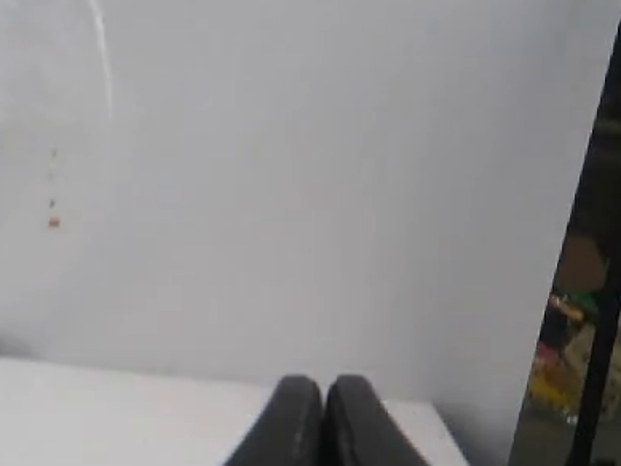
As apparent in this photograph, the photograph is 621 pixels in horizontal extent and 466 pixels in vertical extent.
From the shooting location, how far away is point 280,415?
0.101 m

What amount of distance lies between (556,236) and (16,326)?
487 millimetres

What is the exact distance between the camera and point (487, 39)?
64.4 centimetres

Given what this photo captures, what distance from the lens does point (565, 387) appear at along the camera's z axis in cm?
263.2

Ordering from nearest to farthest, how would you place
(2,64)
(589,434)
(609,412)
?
(2,64) → (589,434) → (609,412)

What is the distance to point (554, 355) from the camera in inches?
110.28

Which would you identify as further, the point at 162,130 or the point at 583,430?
the point at 583,430

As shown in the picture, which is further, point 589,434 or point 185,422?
point 589,434

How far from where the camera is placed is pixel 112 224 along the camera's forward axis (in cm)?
68.8

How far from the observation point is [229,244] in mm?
701

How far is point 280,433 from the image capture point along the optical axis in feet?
0.313

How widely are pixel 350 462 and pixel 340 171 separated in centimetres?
59.7

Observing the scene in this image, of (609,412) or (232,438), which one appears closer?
(232,438)

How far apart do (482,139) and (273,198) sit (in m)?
0.186

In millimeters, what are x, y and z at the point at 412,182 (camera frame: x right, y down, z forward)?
(89, -44, 685)

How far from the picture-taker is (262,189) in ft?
2.246

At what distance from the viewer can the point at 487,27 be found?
0.641 metres

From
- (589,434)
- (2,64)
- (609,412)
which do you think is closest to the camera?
(2,64)

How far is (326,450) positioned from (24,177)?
2.044 ft

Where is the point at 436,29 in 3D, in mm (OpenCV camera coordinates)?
(102, -164, 643)

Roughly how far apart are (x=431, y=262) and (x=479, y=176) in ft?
0.293

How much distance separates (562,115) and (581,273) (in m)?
2.635

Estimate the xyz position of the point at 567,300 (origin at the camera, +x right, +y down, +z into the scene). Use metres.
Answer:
(0.994, 0.263, 3.049)
